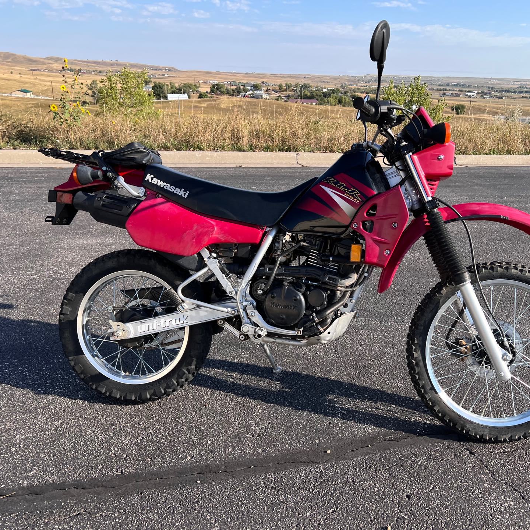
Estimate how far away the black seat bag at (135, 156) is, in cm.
302.0
